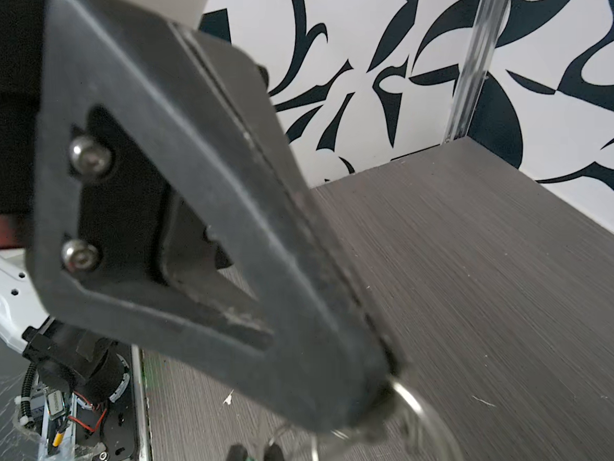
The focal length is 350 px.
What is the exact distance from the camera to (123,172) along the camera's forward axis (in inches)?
2.68

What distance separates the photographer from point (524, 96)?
718mm

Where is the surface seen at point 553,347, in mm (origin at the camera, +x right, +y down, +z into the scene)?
(293, 135, 467)

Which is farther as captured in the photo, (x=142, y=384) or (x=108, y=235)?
(x=142, y=384)

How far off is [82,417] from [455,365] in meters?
0.451

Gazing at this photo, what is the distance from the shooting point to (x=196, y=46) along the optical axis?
0.072 metres

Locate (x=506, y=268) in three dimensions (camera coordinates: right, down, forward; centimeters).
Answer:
(28.2, 5.5, 55.6)

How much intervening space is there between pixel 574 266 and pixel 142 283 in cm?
63.2

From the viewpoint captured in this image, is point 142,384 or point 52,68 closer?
point 52,68

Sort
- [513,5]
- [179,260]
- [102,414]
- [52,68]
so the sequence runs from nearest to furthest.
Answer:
[52,68] < [179,260] < [102,414] < [513,5]

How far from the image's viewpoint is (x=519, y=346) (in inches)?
18.36

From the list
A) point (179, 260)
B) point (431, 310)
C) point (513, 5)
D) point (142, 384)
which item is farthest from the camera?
point (513, 5)

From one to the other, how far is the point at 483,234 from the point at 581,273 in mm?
127

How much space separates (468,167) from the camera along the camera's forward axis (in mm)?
733

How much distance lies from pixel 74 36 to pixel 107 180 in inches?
0.92

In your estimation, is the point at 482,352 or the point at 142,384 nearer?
the point at 142,384

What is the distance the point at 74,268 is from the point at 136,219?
17 millimetres

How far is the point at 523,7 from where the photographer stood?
2.250 ft

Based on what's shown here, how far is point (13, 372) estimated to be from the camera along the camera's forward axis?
0.416 meters

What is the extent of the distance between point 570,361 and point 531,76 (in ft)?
1.530

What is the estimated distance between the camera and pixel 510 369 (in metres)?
0.445

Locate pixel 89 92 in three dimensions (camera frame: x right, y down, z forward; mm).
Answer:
(-38, -22, 57)

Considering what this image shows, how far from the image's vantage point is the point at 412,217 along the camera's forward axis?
63.6cm
